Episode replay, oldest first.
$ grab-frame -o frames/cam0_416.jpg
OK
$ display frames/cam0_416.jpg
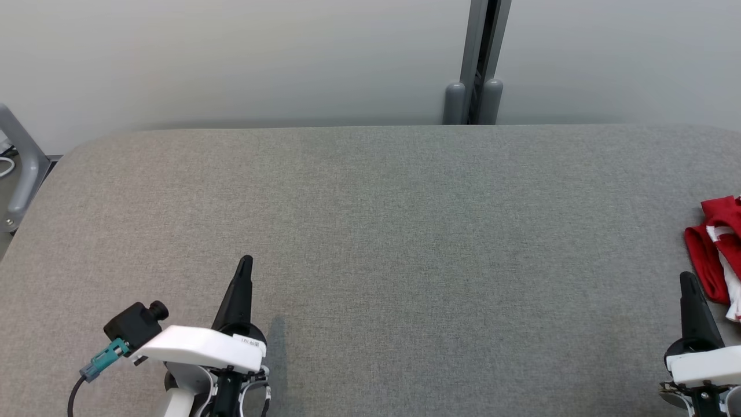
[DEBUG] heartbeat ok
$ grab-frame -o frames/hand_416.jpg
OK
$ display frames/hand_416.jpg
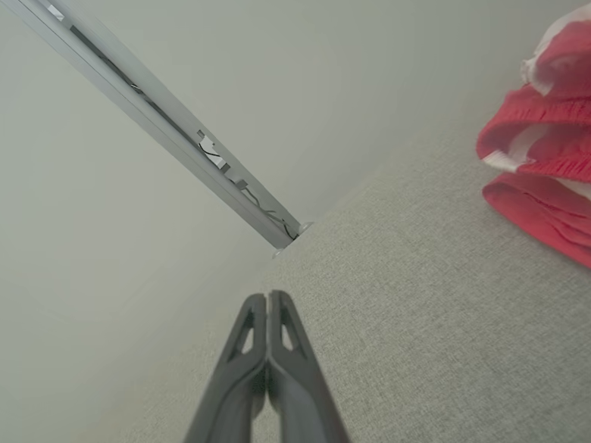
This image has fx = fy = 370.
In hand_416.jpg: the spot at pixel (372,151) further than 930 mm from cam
no
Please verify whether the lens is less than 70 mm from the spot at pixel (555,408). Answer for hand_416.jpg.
no
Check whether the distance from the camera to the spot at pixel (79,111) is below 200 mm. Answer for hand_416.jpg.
no
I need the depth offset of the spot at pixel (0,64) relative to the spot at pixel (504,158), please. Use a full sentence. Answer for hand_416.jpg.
Measured from the camera, the spot at pixel (0,64) sits behind the spot at pixel (504,158) by 286 mm.
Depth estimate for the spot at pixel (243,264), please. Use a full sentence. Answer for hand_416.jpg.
The estimated depth of the spot at pixel (243,264) from the camera is 723 mm.
